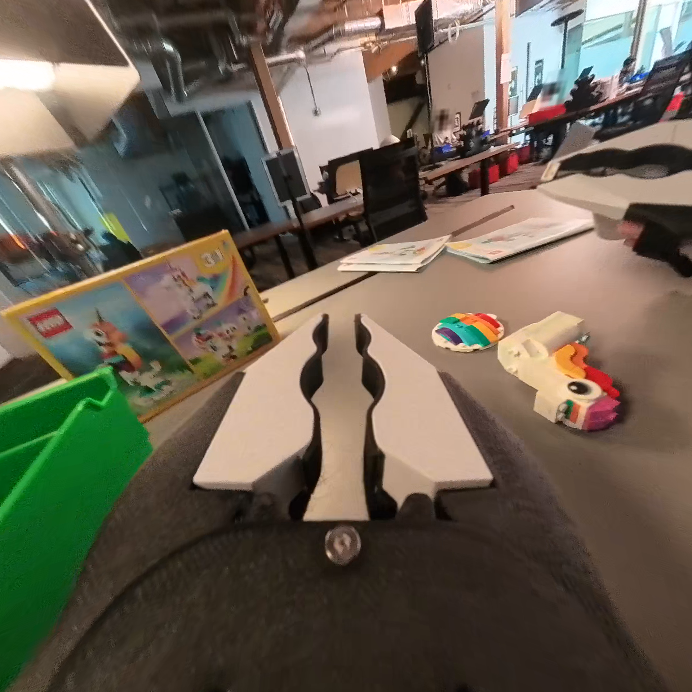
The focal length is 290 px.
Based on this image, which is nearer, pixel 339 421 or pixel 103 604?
pixel 103 604

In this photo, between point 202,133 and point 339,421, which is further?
point 202,133

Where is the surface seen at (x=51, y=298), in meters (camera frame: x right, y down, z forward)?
(-0.242, -0.039, 0.238)

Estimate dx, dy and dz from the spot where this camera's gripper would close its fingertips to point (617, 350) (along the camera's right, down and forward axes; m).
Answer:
(0.199, 0.018, 0.061)

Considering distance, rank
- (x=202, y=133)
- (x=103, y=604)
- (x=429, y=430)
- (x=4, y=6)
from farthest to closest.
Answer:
(x=202, y=133) → (x=4, y=6) → (x=429, y=430) → (x=103, y=604)

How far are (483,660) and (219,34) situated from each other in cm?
582.2

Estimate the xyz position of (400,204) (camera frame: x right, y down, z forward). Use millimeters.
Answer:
(398, -1040, 2129)

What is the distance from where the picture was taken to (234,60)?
4064 mm

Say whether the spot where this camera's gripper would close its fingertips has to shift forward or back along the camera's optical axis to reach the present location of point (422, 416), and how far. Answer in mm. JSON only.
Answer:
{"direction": "back", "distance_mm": 73}

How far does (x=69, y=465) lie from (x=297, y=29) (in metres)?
5.635

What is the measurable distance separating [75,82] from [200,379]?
0.466 m

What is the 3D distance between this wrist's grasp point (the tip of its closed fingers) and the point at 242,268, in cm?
21.5

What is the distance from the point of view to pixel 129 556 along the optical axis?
5.2cm

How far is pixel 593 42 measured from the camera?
463.0 cm

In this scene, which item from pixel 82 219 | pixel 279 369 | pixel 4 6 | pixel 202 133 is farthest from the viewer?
pixel 202 133

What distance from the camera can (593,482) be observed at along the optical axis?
147mm

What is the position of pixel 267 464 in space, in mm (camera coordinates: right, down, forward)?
(-18, 27, 67)

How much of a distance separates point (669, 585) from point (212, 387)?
0.352m

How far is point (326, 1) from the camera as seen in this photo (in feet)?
13.034

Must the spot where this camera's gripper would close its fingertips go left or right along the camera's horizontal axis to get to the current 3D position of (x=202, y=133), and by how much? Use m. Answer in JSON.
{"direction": "left", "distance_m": 2.448}

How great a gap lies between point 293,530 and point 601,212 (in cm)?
27.9

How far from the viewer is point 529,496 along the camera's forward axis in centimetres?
6.1

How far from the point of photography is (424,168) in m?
3.184

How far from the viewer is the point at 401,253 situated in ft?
1.742

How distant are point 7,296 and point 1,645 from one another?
17.870ft

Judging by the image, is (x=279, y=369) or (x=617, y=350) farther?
(x=617, y=350)

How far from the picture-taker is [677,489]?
13.5 cm
